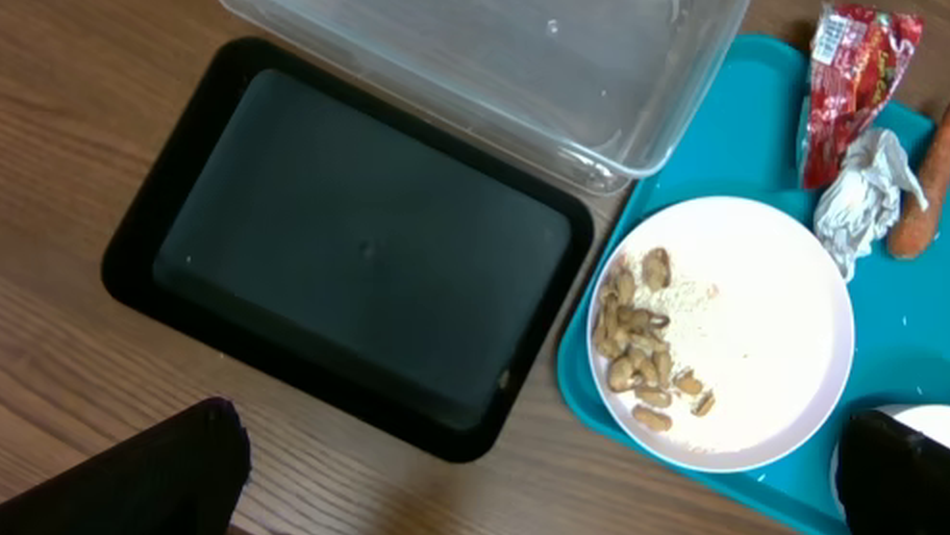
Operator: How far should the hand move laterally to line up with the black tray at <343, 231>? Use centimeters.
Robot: left: 13.8
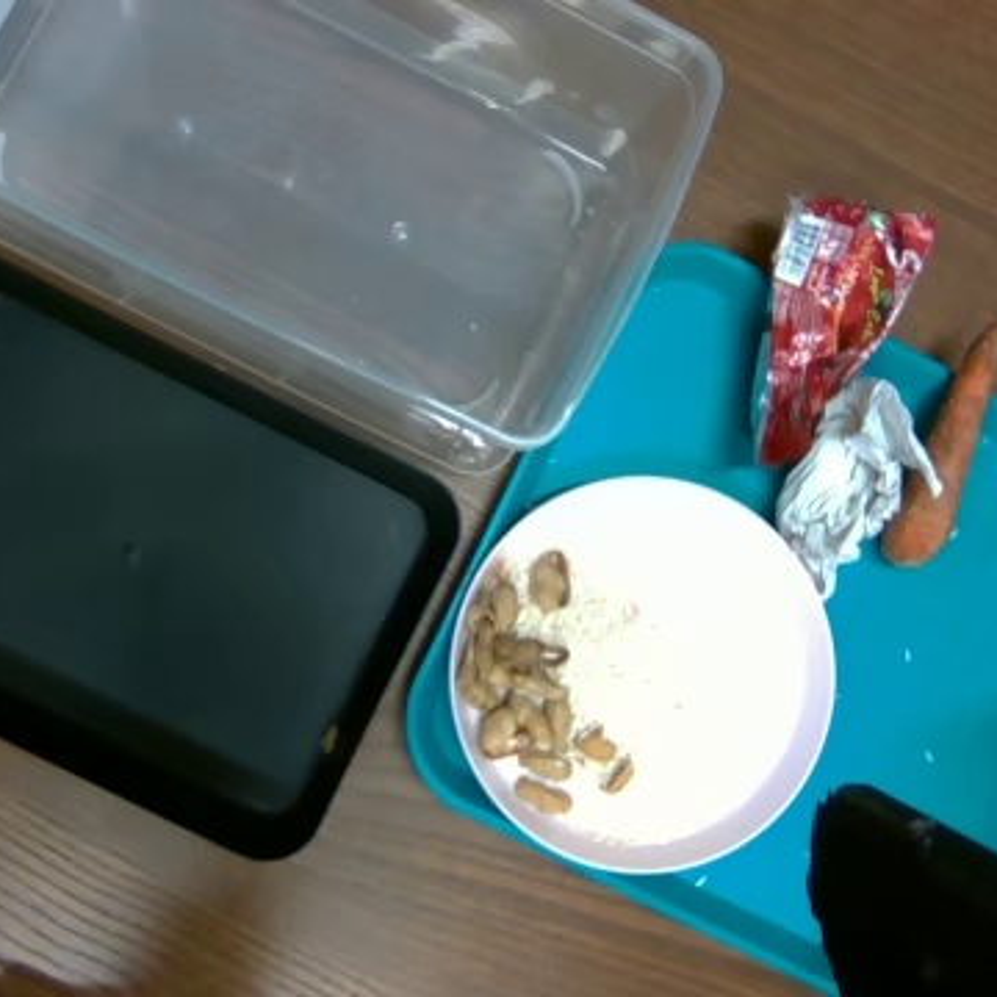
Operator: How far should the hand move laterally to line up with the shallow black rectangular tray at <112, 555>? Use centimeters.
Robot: left: 13.1
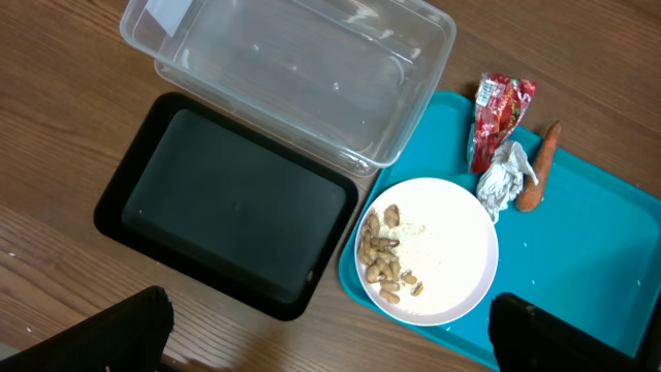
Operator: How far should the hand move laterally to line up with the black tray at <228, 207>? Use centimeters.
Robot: left: 13.1
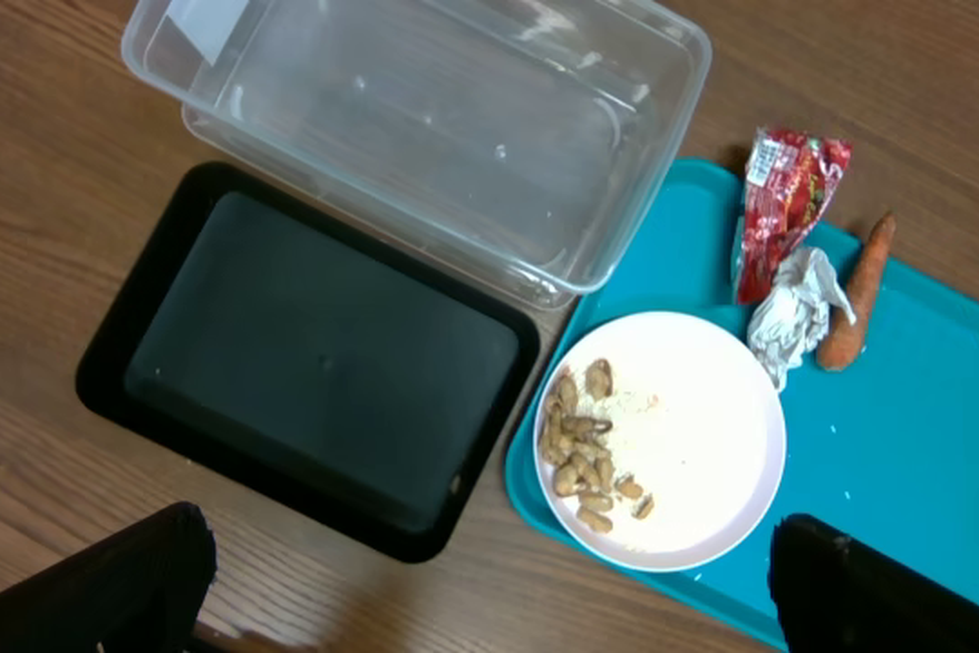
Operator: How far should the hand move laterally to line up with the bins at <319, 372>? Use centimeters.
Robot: left: 12.6
